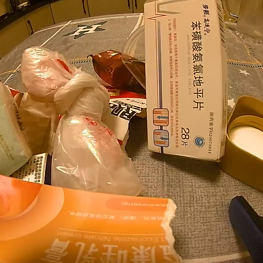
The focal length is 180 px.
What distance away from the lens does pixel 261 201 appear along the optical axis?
0.321 ft

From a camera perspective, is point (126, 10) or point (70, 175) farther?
point (126, 10)

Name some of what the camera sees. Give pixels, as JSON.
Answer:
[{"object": "glass mug", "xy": [254, 6]}, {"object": "orange carton", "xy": [63, 239]}]

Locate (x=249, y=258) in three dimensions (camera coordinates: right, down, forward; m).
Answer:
(0.072, 0.080, 0.074)

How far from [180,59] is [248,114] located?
8.4cm

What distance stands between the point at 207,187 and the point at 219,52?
8.9 centimetres

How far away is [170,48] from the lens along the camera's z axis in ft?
0.347

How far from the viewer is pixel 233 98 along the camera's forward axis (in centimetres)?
16.9

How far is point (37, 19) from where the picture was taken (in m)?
1.098

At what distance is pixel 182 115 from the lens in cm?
10.8

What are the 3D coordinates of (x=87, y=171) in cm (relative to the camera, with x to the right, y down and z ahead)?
(-2.0, 1.7, 7.8)

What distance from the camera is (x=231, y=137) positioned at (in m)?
0.136

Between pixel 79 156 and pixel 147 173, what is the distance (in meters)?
0.059

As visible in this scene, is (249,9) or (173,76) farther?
(249,9)

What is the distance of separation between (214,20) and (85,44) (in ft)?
0.856

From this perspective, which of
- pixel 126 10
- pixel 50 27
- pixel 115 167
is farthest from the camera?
pixel 126 10

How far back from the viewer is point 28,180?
0.296ft

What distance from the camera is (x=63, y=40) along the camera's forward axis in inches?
13.04
